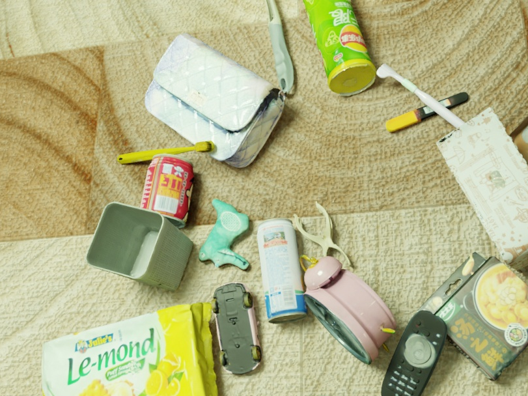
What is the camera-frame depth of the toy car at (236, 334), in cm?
79.8
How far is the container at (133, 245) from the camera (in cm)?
81.1
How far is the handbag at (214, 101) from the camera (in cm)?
87.3
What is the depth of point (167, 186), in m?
0.825
